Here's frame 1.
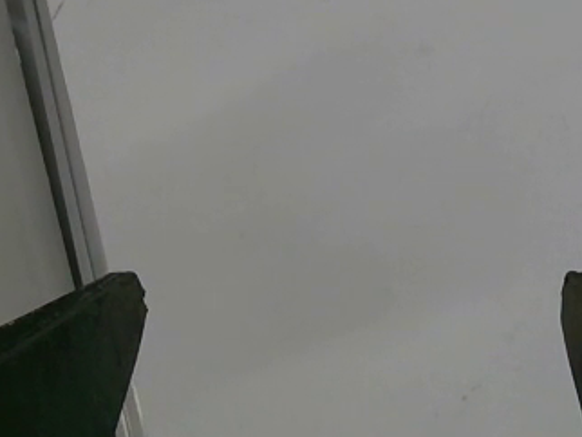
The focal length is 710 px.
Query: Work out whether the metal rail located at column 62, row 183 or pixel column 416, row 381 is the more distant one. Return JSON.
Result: {"result": "metal rail located at column 62, row 183"}
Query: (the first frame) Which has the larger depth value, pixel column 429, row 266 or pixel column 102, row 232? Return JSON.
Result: {"result": "pixel column 102, row 232"}
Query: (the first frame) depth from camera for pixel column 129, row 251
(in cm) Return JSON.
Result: {"result_cm": 47.7}
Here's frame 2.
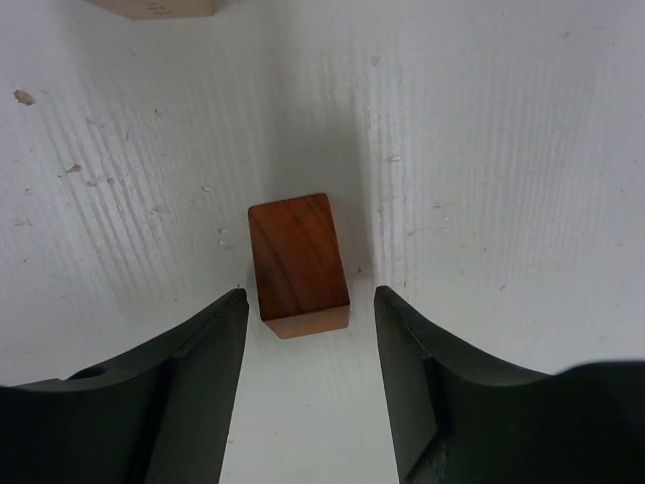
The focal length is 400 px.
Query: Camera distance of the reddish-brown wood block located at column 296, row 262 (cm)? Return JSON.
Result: {"result_cm": 13.5}
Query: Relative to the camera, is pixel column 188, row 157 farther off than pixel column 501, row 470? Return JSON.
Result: {"result": true}
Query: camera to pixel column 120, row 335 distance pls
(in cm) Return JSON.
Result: {"result_cm": 16.0}
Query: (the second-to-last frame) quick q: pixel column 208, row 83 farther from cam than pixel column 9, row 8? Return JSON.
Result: {"result": false}
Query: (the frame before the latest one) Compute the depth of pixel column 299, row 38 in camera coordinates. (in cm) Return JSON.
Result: {"result_cm": 44.0}
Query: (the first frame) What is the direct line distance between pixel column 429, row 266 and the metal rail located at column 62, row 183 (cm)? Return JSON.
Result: {"result_cm": 32.6}
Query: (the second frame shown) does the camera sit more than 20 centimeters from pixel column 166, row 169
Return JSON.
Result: {"result": false}
